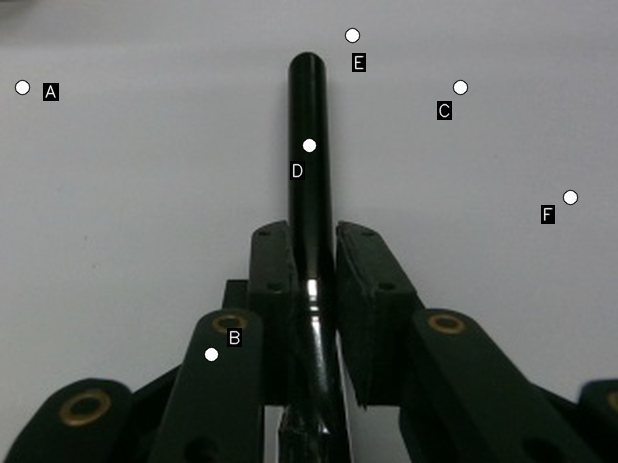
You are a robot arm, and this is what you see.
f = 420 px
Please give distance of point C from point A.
147 mm
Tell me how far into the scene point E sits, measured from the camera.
146 mm
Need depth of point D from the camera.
101 mm
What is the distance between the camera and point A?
136 mm
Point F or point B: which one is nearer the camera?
point B
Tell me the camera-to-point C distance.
139 mm
